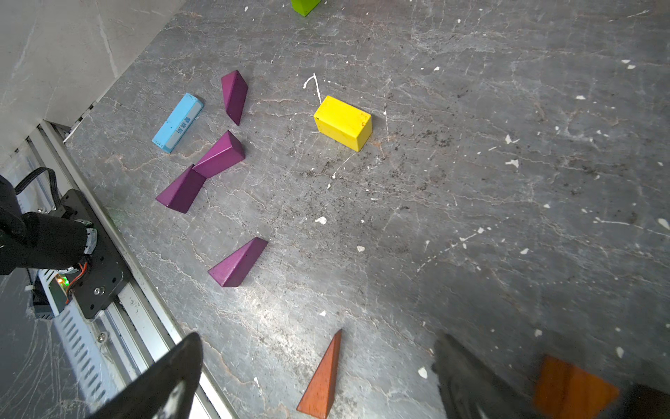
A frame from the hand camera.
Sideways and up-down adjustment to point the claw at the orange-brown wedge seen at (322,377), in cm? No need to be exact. The lateral and vertical move bringing the gripper in line with the orange-brown wedge seen at (322,377) is 0 cm to the left and 11 cm down.
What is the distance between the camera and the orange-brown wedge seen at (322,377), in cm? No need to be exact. Seen from the camera, the orange-brown wedge seen at (322,377) lies at a depth of 19 cm.
